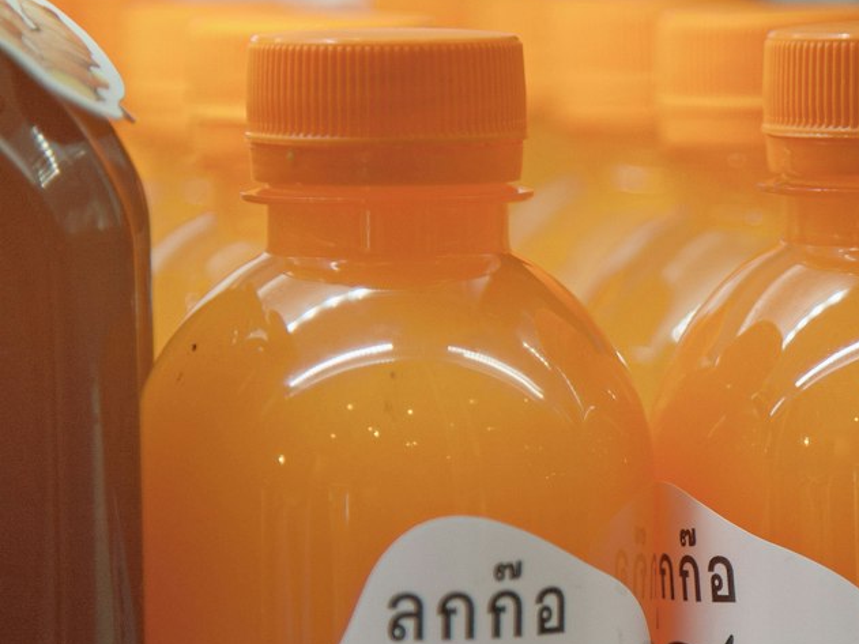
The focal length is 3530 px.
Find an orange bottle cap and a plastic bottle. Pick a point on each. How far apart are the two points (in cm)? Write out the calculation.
Orange bottle cap: pixel (387, 106), depth ≈ 49.6 cm
Plastic bottle: pixel (391, 577), depth ≈ 49.5 cm
Offset in the image plane ≈ 6.6 cm
Depth offset = 49.6 - 49.5 = 0.1 cm
Straight-line distance = √(offset in the image plane² + depth offset²) = √(6.6² + 0.1²) = 6.6 cm
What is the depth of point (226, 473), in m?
0.503
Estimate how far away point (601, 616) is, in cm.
50.7
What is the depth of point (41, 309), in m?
0.491
